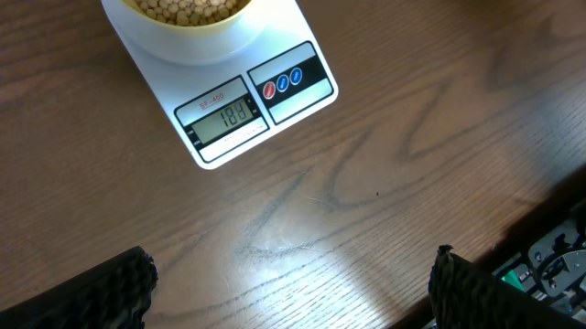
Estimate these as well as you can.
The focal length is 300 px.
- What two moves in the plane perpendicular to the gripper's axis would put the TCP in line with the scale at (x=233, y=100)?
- Left by 5.6 cm; up by 0.6 cm.
